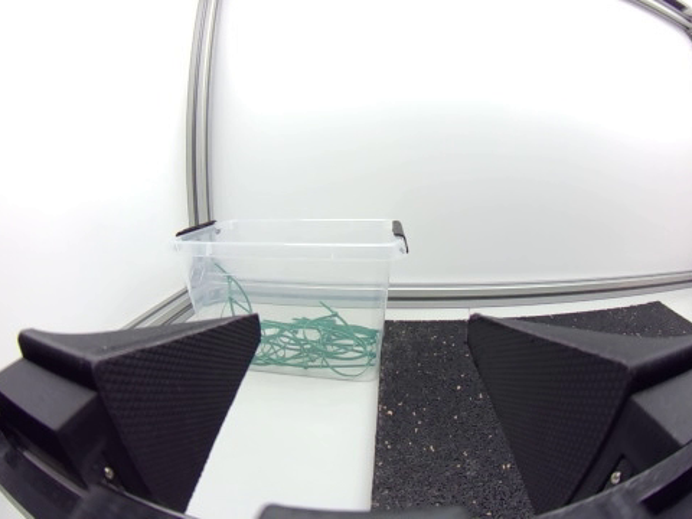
If you measured straight from point (244, 361) to point (489, 274) with a ruler, what would you get, in cm? Just the number.
Answer: 61.6
If you measured straight from point (505, 170) to point (349, 267) with a ruler, what would you get, in cm? Just the number.
Answer: 42.2
If you measured straight from point (100, 178) to point (167, 48) with a ruler, what would you get, in cm? Just the number.
Answer: 29.1
Of point (140, 218) and point (100, 178), which lies nearer to the camera?
Answer: point (100, 178)
What distance separates point (489, 274) from the camera, in cm? Just the number.
Answer: 62.0
State how much farther from the camera point (167, 48) is than point (349, 267). Give it in cm. Just the number.
Answer: 12.0
camera to point (244, 361) distance pls
Give it in cm. Just the number.
Answer: 9.5
How far back from the lens is point (505, 170), in cm? Just the number.
Answer: 56.3
